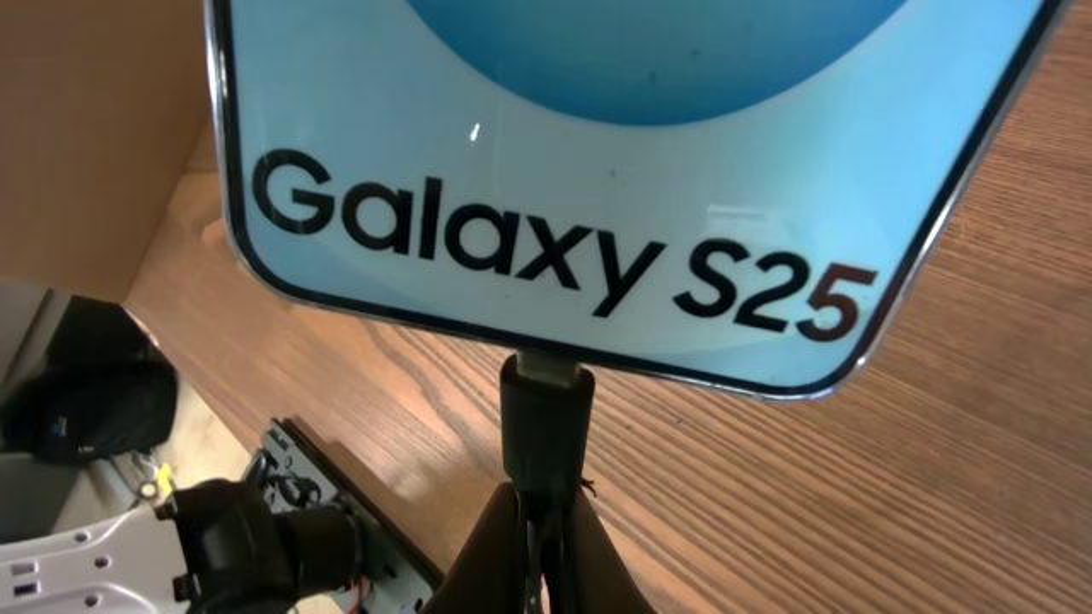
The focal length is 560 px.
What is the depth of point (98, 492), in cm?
214.1
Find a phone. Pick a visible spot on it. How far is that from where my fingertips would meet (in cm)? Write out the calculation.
Where the fingertips would meet: at (539, 508), depth: about 9.5 cm
Phone: at (623, 185), depth: about 5.5 cm
Forward = object depth - fingertip depth = 5.5 - 9.5 = -4.0 cm
Right of the fingertips: about 0.8 cm
Down from the fingertips: about -4.7 cm
Straight-line distance = sqrt(forward^2 + right^2 + down^2) = sqrt((-4.0)^2 + 0.8^2 + (-4.7)^2) = 6.2 cm
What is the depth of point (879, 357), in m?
0.306
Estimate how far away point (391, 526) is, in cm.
44.2
